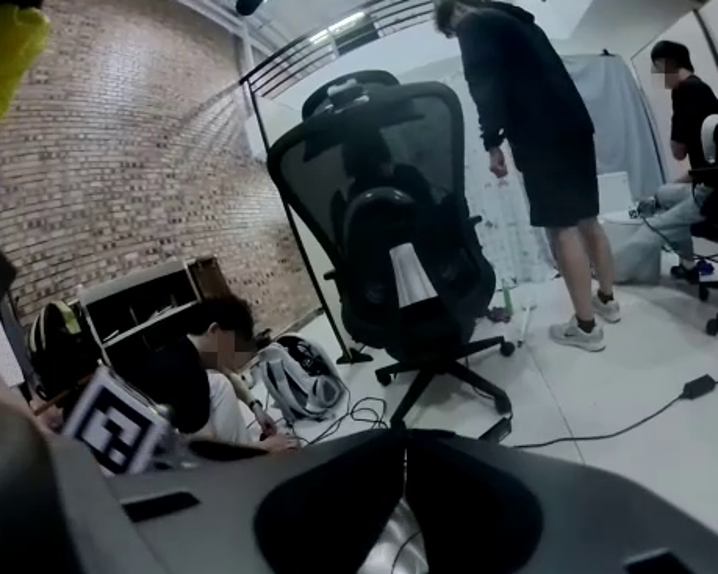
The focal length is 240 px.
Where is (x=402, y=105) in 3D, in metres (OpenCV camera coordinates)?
(0.082, -0.413, 0.468)

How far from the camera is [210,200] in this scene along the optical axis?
7.535 ft

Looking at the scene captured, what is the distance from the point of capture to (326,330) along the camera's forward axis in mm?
2525

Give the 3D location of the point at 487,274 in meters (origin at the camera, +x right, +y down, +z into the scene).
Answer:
(0.358, -0.042, 0.604)

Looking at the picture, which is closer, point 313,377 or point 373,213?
point 373,213

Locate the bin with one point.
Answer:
(391, 565)

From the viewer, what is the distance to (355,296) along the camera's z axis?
712 mm

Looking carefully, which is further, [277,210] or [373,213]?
[277,210]

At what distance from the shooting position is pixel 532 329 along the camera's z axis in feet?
3.247

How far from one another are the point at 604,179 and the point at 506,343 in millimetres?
1345

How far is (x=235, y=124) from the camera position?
267.6cm

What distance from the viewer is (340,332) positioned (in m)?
1.417

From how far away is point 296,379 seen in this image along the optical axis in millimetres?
1002

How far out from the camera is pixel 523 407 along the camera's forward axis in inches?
23.79

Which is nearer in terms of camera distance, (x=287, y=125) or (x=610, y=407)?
(x=610, y=407)

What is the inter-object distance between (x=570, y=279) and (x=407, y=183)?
72.8 cm

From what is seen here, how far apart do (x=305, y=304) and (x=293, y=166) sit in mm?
2812

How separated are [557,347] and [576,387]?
0.859 ft
